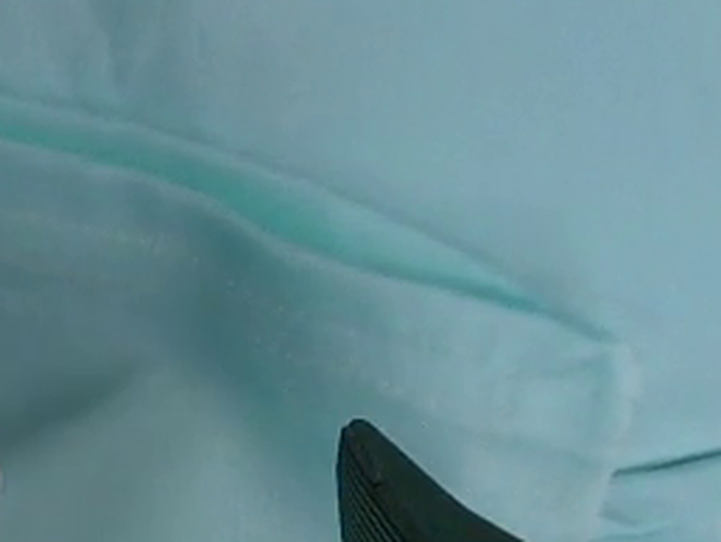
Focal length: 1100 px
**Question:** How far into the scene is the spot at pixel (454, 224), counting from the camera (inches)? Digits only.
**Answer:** 7.3

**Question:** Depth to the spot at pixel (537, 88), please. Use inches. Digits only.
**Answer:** 7.2

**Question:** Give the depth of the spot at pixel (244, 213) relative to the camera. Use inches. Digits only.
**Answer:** 6.5

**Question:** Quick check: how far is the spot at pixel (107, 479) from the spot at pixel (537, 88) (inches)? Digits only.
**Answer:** 3.7

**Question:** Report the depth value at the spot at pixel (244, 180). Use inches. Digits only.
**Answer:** 6.5

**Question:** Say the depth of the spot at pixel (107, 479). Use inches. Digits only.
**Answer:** 6.7

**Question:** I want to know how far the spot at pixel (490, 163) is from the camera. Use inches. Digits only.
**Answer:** 7.2

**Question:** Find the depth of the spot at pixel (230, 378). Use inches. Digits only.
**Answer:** 6.9

